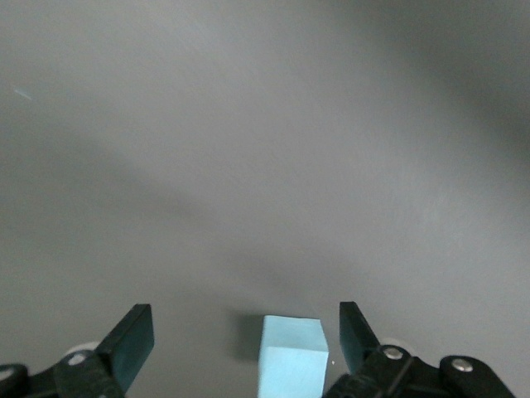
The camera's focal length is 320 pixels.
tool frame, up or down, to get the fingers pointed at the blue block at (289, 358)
down
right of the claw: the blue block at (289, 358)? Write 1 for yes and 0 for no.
1
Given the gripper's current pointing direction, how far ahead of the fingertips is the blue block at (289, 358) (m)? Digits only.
0.116
